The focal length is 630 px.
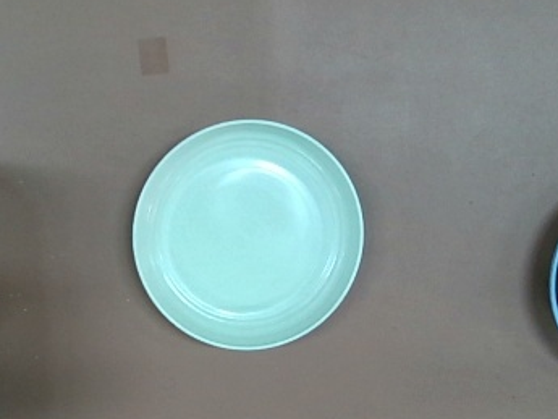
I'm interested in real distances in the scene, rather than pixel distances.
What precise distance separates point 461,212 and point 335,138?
135 millimetres

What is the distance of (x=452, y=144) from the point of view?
59.0 cm

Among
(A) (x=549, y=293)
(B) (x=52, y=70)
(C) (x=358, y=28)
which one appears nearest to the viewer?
(B) (x=52, y=70)

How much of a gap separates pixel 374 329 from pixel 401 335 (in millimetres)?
27

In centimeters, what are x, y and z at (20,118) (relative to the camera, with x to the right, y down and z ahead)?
(-22.3, -7.9, 52.9)

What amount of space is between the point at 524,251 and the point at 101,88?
410mm

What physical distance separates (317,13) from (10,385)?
1.408 ft

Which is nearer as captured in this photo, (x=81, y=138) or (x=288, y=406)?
(x=81, y=138)

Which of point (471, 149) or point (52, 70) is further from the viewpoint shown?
point (471, 149)

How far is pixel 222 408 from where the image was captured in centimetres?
57.0

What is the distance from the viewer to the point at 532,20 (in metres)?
0.596

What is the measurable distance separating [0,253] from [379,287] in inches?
13.54

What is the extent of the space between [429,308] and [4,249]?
39.2 centimetres

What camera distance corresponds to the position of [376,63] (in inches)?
22.66

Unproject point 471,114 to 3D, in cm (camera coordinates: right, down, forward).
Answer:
(16.8, -8.2, 59.2)

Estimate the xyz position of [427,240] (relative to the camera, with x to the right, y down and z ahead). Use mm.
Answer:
(133, 30, 592)

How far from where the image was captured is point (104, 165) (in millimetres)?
543

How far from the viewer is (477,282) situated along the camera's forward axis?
60.2 centimetres

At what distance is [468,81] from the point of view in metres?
0.590

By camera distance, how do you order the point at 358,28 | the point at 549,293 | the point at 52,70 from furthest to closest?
the point at 549,293 → the point at 358,28 → the point at 52,70

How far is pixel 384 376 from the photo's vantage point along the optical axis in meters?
0.592

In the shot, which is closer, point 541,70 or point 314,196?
point 314,196

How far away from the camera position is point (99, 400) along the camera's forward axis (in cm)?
55.1
